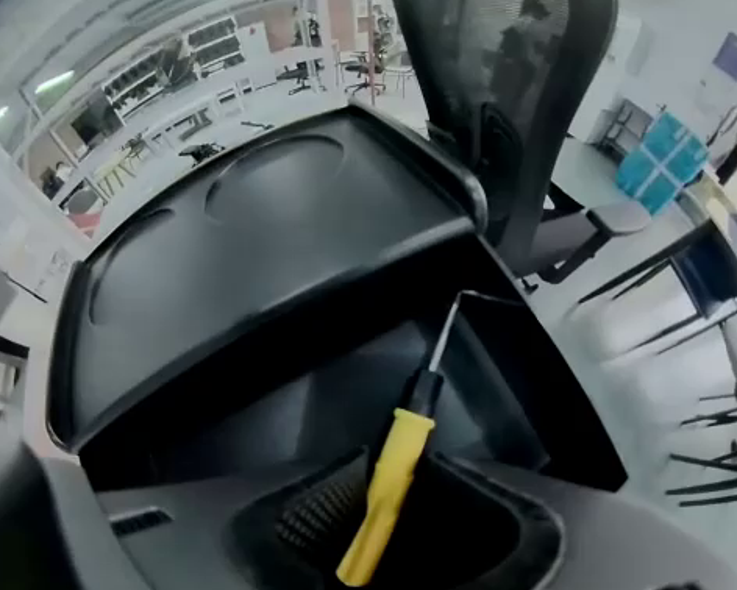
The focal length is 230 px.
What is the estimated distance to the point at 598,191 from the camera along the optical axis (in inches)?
62.22

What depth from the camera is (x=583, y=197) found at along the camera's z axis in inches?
60.66

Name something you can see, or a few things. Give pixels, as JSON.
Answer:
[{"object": "screwdriver", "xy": [384, 479]}]

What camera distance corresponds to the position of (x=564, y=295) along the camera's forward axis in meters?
1.062

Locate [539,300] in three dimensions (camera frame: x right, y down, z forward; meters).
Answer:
(0.928, 0.002, 1.094)

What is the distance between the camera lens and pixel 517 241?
1.580ft

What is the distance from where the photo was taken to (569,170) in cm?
175.9

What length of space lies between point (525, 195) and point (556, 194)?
55.9 cm

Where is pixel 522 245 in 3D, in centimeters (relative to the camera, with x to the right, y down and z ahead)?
(35.7, -12.8, 49.0)

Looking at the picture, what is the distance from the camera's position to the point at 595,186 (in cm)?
161.8

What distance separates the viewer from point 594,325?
988mm

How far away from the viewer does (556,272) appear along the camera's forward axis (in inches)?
22.87
